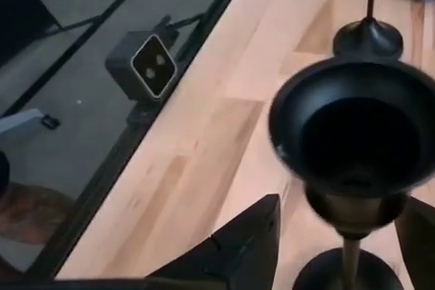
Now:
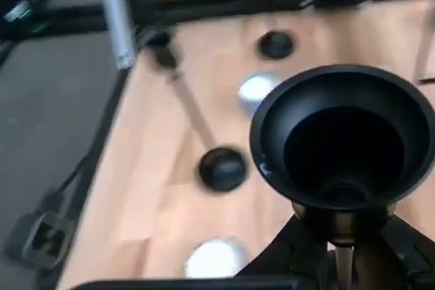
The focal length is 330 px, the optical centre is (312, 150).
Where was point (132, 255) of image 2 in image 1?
[242, 111]
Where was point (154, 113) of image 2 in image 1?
out of view
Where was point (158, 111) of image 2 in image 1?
out of view
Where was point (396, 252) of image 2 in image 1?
on the gripper
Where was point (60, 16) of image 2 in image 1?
out of view
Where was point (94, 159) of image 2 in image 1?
[216, 13]
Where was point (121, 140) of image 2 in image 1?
[248, 1]
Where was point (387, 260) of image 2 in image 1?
on the gripper
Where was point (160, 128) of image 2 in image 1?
out of view
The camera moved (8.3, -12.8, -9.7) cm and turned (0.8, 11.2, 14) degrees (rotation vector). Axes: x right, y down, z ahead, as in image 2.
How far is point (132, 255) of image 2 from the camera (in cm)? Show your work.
In image 1: (242, 111)
Lens distortion: small
Without the rotation = (242, 111) rotated by (-0.8, -11.2, -14) degrees = (164, 141)
Parallax in y = 141 - 255 = -114 px
Pixels from centre = 141 - 150 = -9 px
Depth = (focal length * move down - pixels from centre * move ahead) / parallax = (330 * (-12.8) - (-9) * (-9.7)) / (-114) = (-4224 - 87.3) / (-114) = -4311.3 / (-114) = 37.8 cm
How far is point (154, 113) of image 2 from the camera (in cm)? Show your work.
In image 1: out of view, so can't triangulate
Depth: about 49.4 cm
